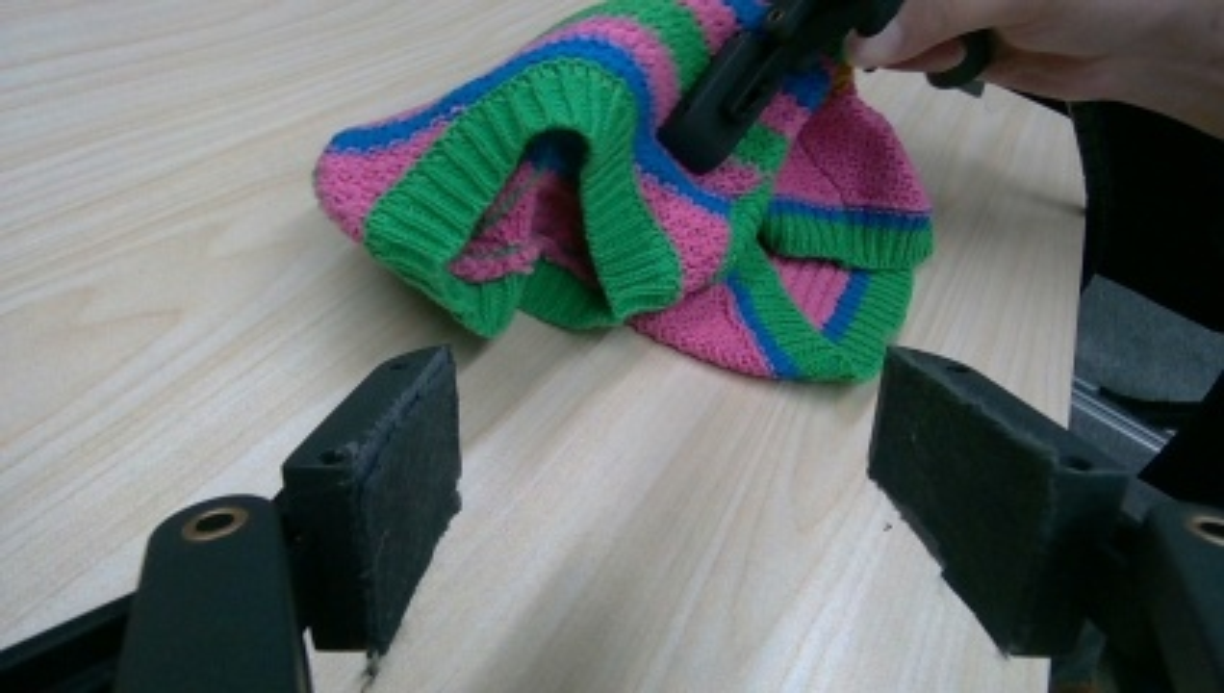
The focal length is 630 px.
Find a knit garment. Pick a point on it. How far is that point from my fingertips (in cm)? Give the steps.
Where the fingertips would meet: at (665, 388), depth ≈ 11.4 cm
Knit garment: at (515, 194), depth ≈ 17.4 cm
Ahead = object depth - fingertip depth = 17.4 - 11.4 = 6.0 cm
Right of the fingertips ≈ -3.7 cm
Down from the fingertips ≈ -5.0 cm
Straight-line distance = √(ahead² + right² + down²) = √(6.0² + (-3.7)² + (-5.0)²) = 8.6 cm
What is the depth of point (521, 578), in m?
0.143
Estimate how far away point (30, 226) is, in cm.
17.6
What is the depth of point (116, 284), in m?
0.170
